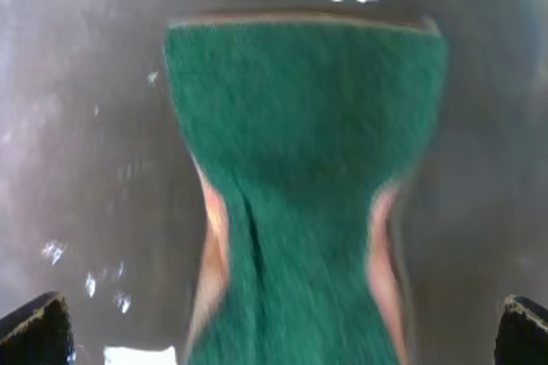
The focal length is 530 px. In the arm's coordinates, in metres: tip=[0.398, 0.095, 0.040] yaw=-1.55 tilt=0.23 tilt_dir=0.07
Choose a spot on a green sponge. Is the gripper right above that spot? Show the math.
Green sponge: pixel (306, 89)
Spot straight below the gripper: (283, 231)
Offset right in the image ~ 0.005 m
Offset up in the image ~ 0.041 m
Image right, in the arm's axes = (cos(yaw), sin(yaw)) = (cos(-1.55), sin(-1.55)) = (0.021, -1.000)
Image up, in the arm's axes = (-sin(yaw), cos(yaw)) = (1.000, 0.021)
Move = offset right * image right + offset up * image up = 0.005 * (0.021, -1.000) + 0.041 * (1.000, 0.021) = (0.041, -0.004) m
Target = tip + move = (0.398, 0.095) + (0.041, -0.004) = (0.439, 0.091) m
Length of the move = sqrt(0.041**2 + (-0.004)**2) = 0.041 m
Lined up (within 0.02 m)? 0.041 >= 0.02, so no
